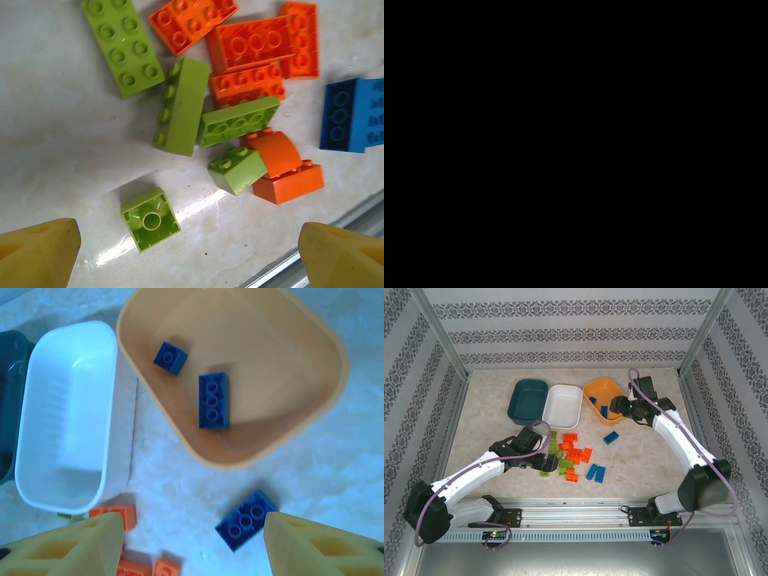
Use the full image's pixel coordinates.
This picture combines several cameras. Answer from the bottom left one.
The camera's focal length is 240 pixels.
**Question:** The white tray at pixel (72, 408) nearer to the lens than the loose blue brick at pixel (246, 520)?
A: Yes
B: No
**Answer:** B

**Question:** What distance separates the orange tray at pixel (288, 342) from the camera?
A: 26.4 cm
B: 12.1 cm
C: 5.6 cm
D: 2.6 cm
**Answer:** A

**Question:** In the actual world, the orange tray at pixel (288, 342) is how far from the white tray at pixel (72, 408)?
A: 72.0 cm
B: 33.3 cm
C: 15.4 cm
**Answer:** B

